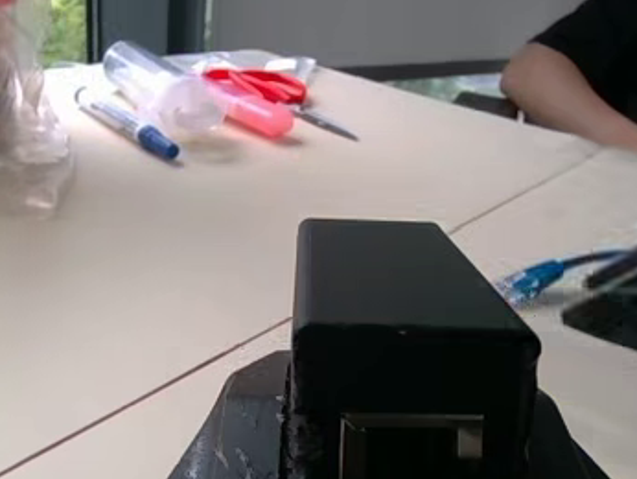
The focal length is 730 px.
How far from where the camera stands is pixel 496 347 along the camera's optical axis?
0.061 metres

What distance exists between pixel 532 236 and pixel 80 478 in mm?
290

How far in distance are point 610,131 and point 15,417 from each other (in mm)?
706

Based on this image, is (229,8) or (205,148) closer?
(205,148)

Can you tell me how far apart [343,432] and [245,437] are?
0.044 feet

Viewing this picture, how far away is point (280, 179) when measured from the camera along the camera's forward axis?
0.441 m

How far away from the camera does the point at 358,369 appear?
0.061 m

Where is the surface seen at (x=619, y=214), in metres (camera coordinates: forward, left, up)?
(0.460, -0.187, 0.015)

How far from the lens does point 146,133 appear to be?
1.496 ft

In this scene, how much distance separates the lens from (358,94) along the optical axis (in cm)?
67.4

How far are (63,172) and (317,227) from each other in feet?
1.106

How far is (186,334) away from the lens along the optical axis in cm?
27.2

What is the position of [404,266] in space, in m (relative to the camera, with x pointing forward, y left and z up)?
(0.079, -0.009, -0.003)

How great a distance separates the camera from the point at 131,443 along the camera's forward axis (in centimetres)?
21.4

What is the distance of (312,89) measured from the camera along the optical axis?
0.671m

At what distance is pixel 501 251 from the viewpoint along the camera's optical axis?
384mm

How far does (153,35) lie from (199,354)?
1.815 ft

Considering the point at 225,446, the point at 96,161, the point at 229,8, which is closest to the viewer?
the point at 225,446

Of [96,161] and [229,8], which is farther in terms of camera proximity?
[229,8]

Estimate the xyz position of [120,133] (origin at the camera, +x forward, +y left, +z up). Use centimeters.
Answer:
(48.0, 12.9, 6.8)

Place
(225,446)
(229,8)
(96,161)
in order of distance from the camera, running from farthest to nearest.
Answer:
(229,8)
(96,161)
(225,446)

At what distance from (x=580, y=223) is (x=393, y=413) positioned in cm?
40.6
